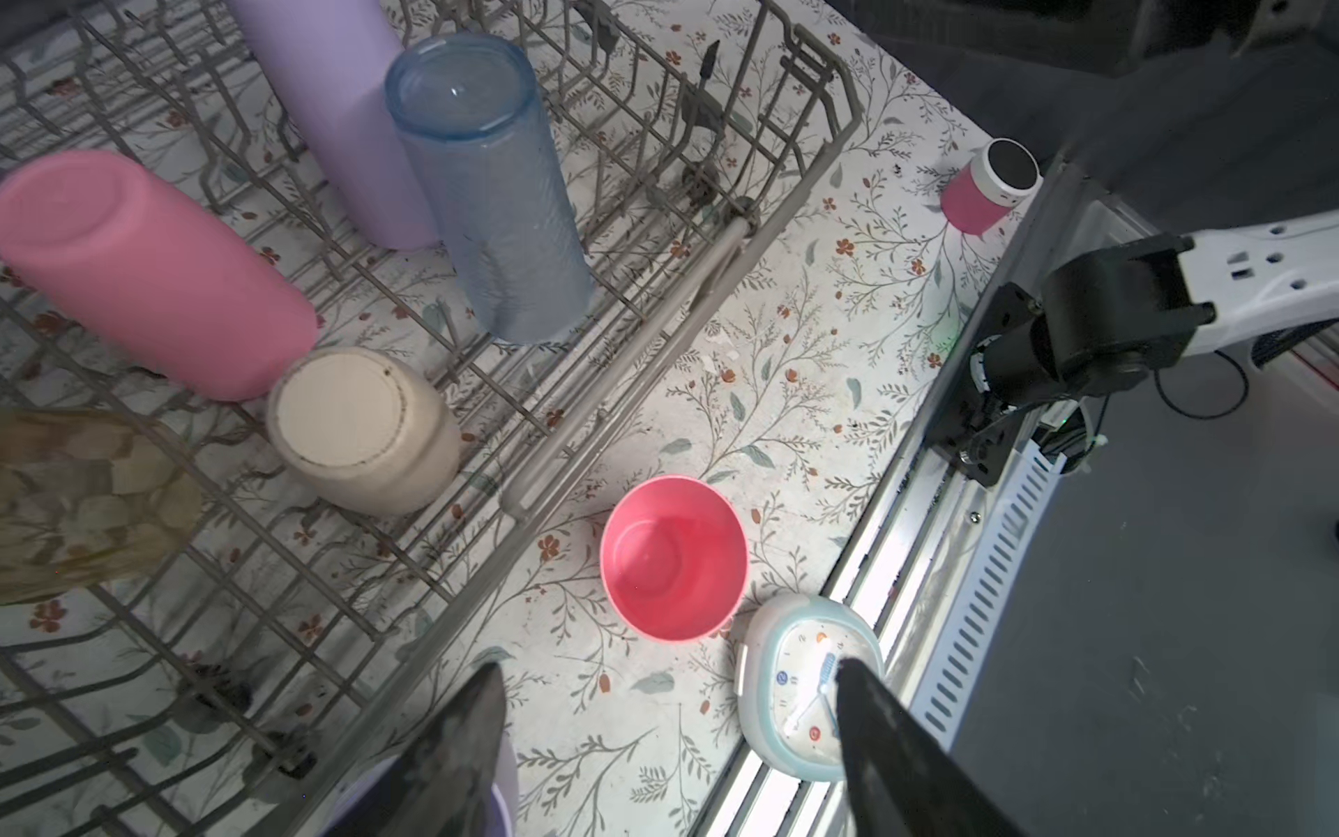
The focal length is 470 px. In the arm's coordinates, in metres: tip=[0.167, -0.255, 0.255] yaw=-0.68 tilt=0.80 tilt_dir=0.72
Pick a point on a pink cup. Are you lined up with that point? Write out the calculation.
Pink cup: at (671, 545)
Where the gripper would land if lowered straight down: (604, 618)
Gap right in the image ≈ 0.047 m
Gap up in the image ≈ 0.046 m
Image right, in the arm's axes = (cos(yaw), sin(yaw)) = (cos(-0.68), sin(-0.68)) = (0.778, -0.629)
Image up, in the arm's axes = (-sin(yaw), cos(yaw)) = (0.629, 0.778)
Move = gap right × image right + gap up × image up = 0.047 × (0.778, -0.629) + 0.046 × (0.629, 0.778) = (0.066, 0.006) m
Target = tip + move = (0.167, -0.255) + (0.066, 0.006) = (0.233, -0.249) m
Distance to move = √(0.066² + 0.006²) = 0.066 m
Lined up (within 0.02 m)? 0.066 ≥ 0.02, so no
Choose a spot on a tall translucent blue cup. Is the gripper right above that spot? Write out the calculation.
Tall translucent blue cup: at (462, 88)
Where the gripper would land if lowered straight down: (604, 618)
Gap right in the image ≈ -0.079 m
Gap up in the image ≈ 0.215 m
Image right, in the arm's axes = (cos(yaw), sin(yaw)) = (cos(-0.68), sin(-0.68)) = (0.778, -0.629)
Image up, in the arm's axes = (-sin(yaw), cos(yaw)) = (0.629, 0.778)
Move = gap right × image right + gap up × image up = -0.079 × (0.778, -0.629) + 0.215 × (0.629, 0.778) = (0.074, 0.217) m
Target = tip + move = (0.167, -0.255) + (0.074, 0.217) = (0.241, -0.038) m
Distance to move = √(0.074² + 0.217²) = 0.229 m
Lined up (within 0.02 m)? 0.229 ≥ 0.02, so no
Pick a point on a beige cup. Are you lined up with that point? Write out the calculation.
Beige cup: at (365, 431)
Where the gripper would land if lowered straight down: (604, 618)
Gap right in the image ≈ -0.107 m
Gap up in the image ≈ 0.075 m
Image right, in the arm's axes = (cos(yaw), sin(yaw)) = (cos(-0.68), sin(-0.68)) = (0.778, -0.629)
Image up, in the arm's axes = (-sin(yaw), cos(yaw)) = (0.629, 0.778)
Move = gap right × image right + gap up × image up = -0.107 × (0.778, -0.629) + 0.075 × (0.629, 0.778) = (-0.036, 0.126) m
Target = tip + move = (0.167, -0.255) + (-0.036, 0.126) = (0.131, -0.129) m
Distance to move = √((-0.036)² + 0.126²) = 0.131 m
Lined up (within 0.02 m)? 0.131 ≥ 0.02, so no
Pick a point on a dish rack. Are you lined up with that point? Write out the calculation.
Dish rack: at (192, 710)
Where the gripper would land if lowered straight down: (604, 618)
Gap right in the image ≈ -0.212 m
Gap up in the image ≈ -0.037 m
Image right, in the arm's axes = (cos(yaw), sin(yaw)) = (cos(-0.68), sin(-0.68)) = (0.778, -0.629)
Image up, in the arm's axes = (-sin(yaw), cos(yaw)) = (0.629, 0.778)
Move = gap right × image right + gap up × image up = -0.212 × (0.778, -0.629) + (-0.037) × (0.629, 0.778) = (-0.188, 0.105) m
Target = tip + move = (0.167, -0.255) + (-0.188, 0.105) = (-0.021, -0.150) m
Distance to move = √((-0.188)² + 0.105²) = 0.215 m
Lined up (within 0.02 m)? 0.215 ≥ 0.02, so no
